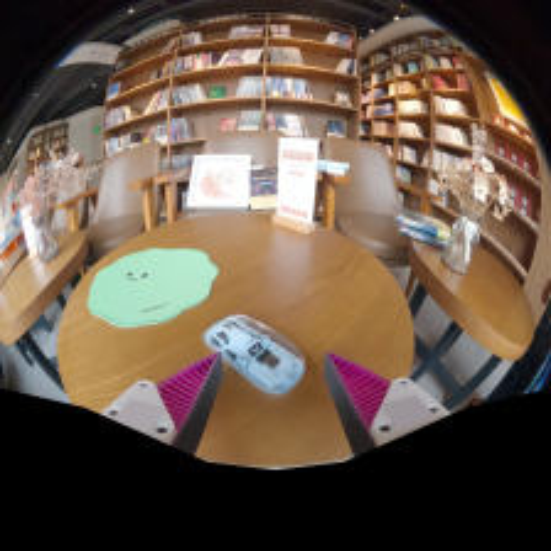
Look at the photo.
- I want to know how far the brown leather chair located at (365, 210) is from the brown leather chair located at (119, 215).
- 1410 mm
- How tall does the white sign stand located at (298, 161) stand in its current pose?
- 206 mm
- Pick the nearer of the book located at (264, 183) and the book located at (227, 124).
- the book located at (264, 183)
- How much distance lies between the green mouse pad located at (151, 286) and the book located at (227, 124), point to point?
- 2086 mm
